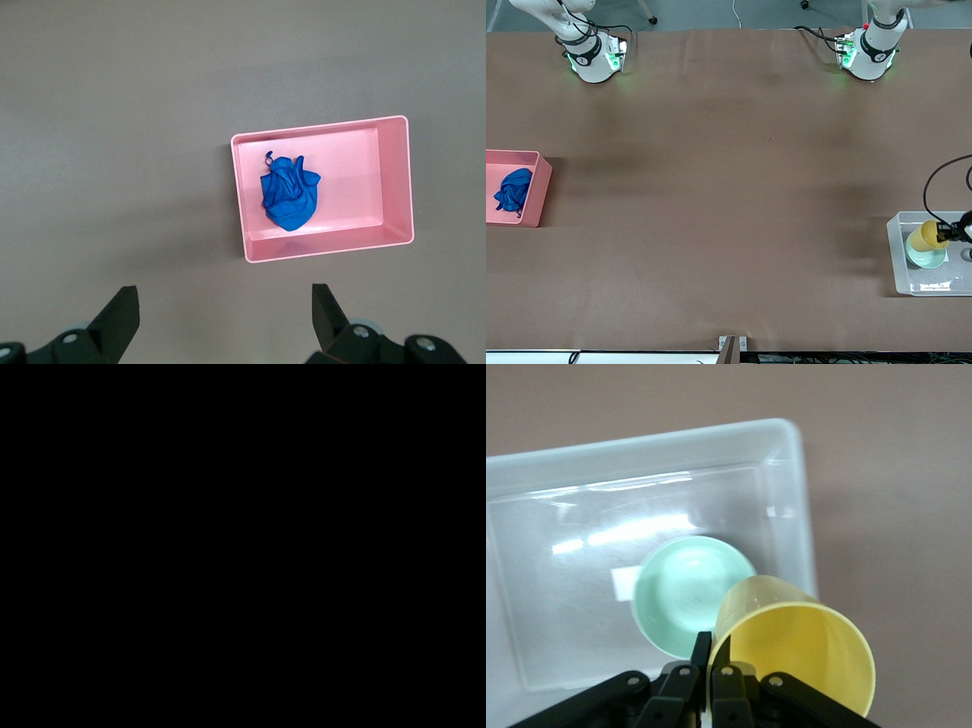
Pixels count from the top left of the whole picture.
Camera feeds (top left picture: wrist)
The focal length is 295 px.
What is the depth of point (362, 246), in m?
0.566
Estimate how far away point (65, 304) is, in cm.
66.3
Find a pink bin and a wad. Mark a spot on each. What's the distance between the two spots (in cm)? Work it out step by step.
Pink bin: at (394, 182), depth ≈ 59.3 cm
Wad: at (290, 192), depth ≈ 60.0 cm
Offset across the image ≈ 21.2 cm
Depth offset = 60.0 - 59.3 = 0.7 cm
Distance = √(offset across the image² + depth offset²) = √(21.2² + 0.7²) = 21.2 cm
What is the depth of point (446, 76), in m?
0.610
